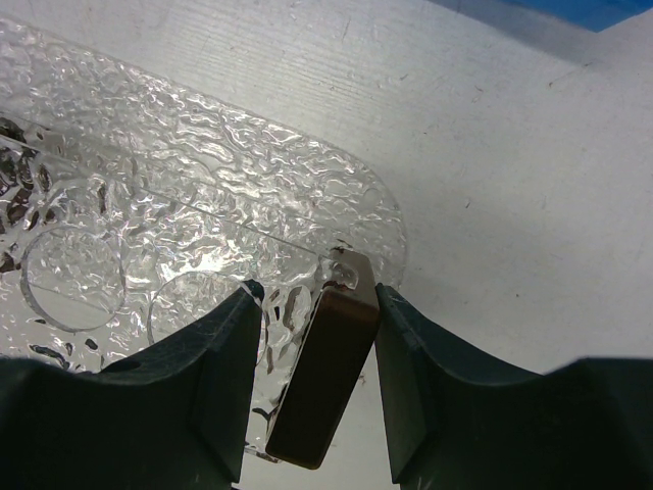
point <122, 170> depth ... 210 millimetres
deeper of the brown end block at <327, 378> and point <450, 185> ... point <450, 185>
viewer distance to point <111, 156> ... 210 millimetres
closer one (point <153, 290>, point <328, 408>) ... point <328, 408>
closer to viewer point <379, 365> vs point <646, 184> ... point <379, 365>
